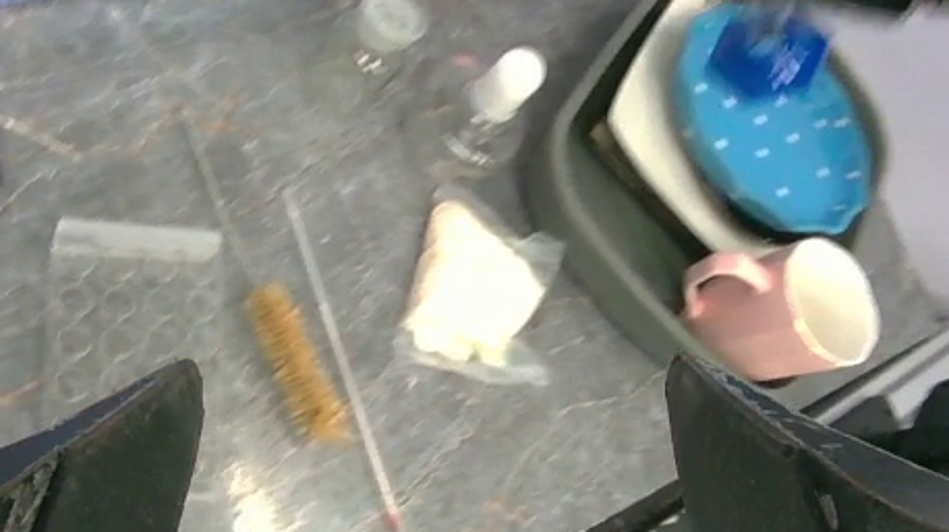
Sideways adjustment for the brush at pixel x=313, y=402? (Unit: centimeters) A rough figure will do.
left: 7 centimetres
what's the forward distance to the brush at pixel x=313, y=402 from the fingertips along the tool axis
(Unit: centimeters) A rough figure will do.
approx. 14 centimetres
